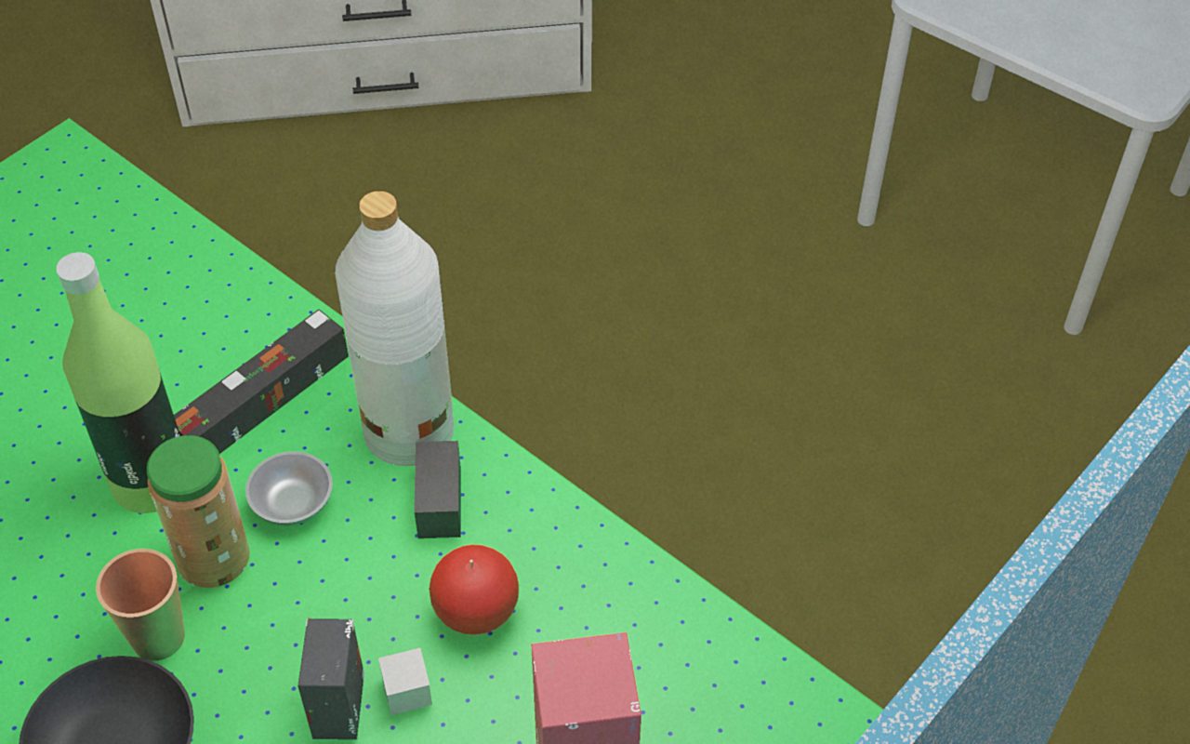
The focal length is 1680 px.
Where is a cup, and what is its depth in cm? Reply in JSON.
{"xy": [139, 592], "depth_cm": 146.6}
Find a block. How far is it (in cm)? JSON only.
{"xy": [438, 489], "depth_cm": 153.0}
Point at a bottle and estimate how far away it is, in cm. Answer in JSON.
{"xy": [395, 334], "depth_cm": 144.7}
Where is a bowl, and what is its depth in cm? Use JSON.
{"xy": [289, 488], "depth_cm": 157.8}
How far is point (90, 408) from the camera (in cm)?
144.3
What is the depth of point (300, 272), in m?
2.702
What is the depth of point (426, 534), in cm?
154.4
